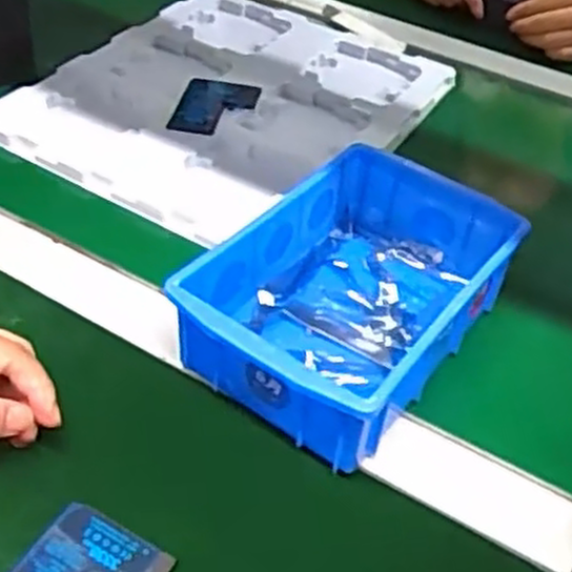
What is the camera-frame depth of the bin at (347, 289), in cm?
49.7
